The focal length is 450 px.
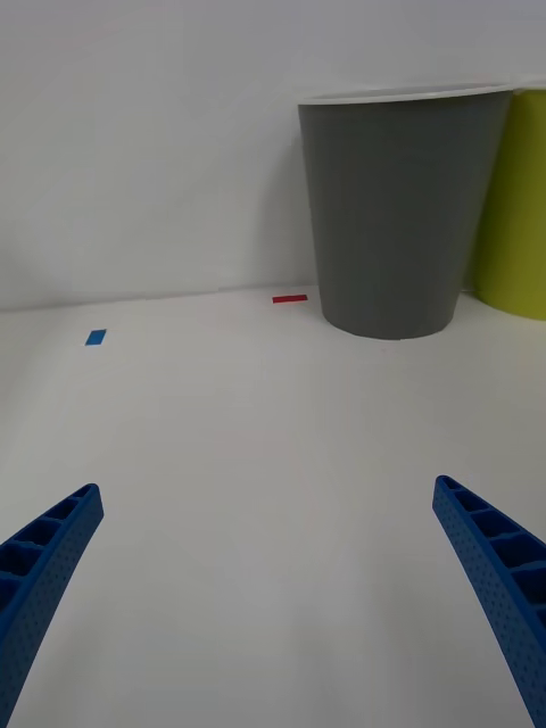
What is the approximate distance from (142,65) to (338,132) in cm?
24.9

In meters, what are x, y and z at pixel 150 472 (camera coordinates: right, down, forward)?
(-0.092, 0.081, 0.339)

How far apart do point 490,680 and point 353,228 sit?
1.173 ft

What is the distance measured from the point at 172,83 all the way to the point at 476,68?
346 millimetres

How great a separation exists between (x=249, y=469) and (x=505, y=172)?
0.396 m

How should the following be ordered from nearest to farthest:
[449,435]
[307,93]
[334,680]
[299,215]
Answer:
[334,680] < [449,435] < [307,93] < [299,215]

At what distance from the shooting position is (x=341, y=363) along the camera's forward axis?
454 mm

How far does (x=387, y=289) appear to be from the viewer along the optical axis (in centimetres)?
45.2

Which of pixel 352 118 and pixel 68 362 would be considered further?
pixel 68 362

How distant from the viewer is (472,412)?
1.233ft

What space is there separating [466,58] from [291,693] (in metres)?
0.621

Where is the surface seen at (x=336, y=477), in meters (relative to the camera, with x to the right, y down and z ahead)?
(0.047, 0.080, 0.323)

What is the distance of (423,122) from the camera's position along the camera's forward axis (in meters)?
0.352

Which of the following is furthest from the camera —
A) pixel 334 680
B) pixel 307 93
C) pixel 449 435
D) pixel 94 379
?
pixel 307 93

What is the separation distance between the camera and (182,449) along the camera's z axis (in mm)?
358

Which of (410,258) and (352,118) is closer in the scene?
(352,118)

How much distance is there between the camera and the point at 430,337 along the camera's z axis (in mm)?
488

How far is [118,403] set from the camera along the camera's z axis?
0.417m

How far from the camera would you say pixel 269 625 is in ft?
0.770

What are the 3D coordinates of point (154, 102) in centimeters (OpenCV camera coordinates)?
(-13.1, -29.4, 49.4)

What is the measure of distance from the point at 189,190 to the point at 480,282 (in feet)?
1.231

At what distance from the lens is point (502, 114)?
1.237 ft

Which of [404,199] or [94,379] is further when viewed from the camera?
[94,379]
